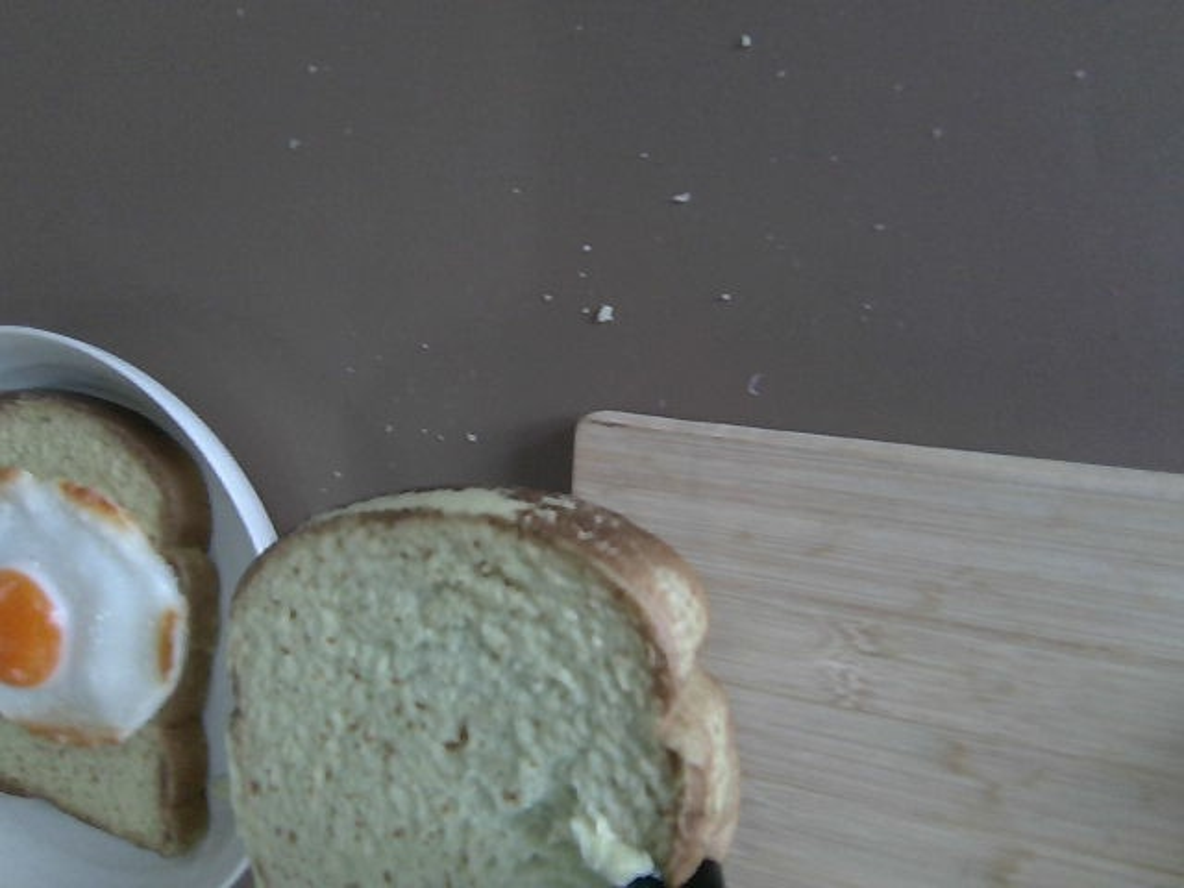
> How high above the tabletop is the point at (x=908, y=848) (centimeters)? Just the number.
1.8
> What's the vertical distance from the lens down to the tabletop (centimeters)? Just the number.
21.8
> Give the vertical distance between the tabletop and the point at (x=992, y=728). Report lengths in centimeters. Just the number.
1.7
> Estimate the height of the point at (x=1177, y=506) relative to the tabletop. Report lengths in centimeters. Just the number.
1.5
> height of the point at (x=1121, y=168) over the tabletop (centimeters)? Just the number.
0.0
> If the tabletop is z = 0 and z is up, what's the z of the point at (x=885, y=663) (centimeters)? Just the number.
1.8
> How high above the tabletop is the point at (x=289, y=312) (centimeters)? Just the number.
0.0
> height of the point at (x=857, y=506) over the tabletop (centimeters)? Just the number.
1.7
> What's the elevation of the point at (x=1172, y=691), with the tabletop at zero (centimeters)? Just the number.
1.6
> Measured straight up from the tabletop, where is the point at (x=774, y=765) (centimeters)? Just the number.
1.9
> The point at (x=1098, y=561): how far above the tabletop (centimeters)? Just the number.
1.6
